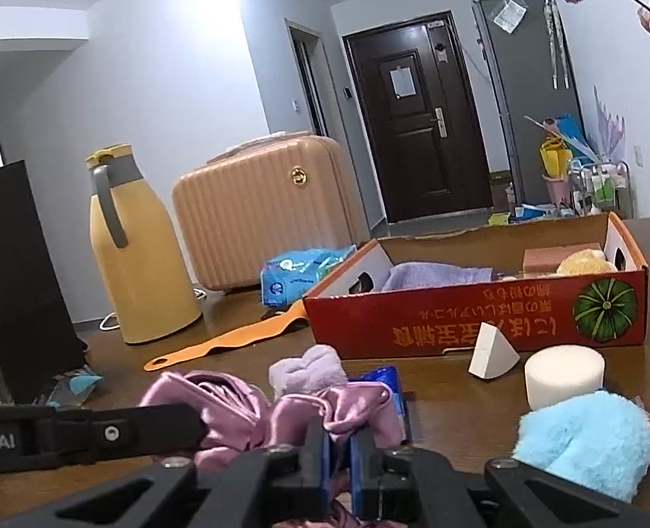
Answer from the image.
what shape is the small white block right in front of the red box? a wedge
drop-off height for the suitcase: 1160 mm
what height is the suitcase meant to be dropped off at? 1160 mm
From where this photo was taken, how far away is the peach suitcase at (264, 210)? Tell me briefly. Looks like 0.80 m.
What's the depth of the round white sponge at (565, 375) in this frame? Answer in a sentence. The round white sponge at (565, 375) sits about 0.29 m away.
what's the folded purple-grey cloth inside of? box
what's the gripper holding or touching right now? it looks to be touching some shiny pink satin fabric between its jaws.
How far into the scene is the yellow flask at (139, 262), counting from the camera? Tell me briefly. Maybe 0.69 m.
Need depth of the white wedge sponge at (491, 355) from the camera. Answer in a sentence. I'd say 0.37 m.
